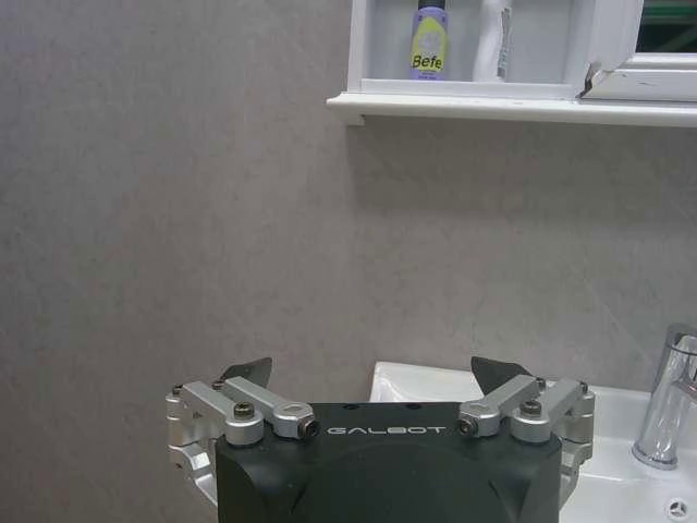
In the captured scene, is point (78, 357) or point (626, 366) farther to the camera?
point (78, 357)

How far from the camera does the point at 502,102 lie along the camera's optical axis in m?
0.486

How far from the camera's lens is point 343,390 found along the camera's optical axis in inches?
27.72

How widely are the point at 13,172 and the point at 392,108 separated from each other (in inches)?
25.95

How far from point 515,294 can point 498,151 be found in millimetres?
208

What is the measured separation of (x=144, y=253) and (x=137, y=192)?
10.1 cm

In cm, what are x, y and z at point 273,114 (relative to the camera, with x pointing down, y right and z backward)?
(-23.0, -11.6, -64.5)

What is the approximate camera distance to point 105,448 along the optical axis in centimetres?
80.1

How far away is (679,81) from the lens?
45.7 cm

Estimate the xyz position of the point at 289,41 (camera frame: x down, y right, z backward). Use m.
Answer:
(-0.330, -0.090, -0.623)

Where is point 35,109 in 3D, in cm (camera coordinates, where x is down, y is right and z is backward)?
(-26.0, -51.7, -69.6)

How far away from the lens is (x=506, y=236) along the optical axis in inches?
24.44

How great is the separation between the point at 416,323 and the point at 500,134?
0.300 m

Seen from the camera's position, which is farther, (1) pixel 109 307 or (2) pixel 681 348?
(1) pixel 109 307

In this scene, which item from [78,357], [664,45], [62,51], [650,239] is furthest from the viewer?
[78,357]

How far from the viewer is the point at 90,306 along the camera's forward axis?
74.7cm

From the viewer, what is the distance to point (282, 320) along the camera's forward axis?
0.701m

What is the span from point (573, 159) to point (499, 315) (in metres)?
0.242

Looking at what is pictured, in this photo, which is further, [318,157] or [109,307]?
[109,307]

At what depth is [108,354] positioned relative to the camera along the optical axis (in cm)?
76.0

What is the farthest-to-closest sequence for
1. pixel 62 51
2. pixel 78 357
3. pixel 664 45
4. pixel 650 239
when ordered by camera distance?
pixel 78 357, pixel 62 51, pixel 650 239, pixel 664 45

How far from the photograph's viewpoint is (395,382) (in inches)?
25.26

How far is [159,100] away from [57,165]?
215 millimetres
